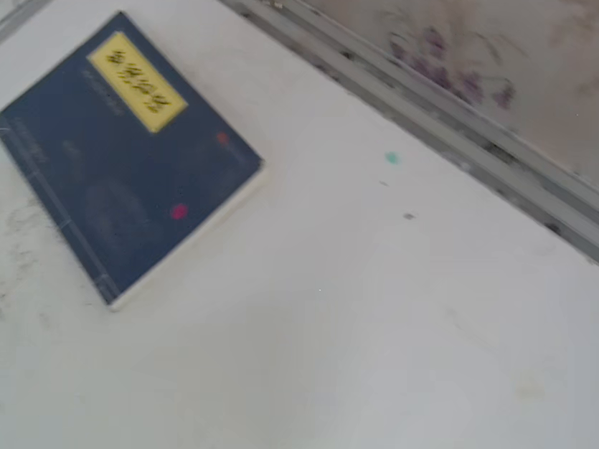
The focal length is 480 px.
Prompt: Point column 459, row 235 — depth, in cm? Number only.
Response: 29.2

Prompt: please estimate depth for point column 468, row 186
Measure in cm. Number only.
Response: 30.4

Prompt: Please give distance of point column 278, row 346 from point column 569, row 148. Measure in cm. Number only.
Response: 23.5

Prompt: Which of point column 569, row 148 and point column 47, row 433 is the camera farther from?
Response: point column 569, row 148

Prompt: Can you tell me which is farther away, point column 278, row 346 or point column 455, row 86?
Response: point column 455, row 86

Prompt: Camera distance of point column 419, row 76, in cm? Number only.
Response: 39.4

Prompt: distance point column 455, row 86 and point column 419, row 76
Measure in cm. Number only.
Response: 3.1

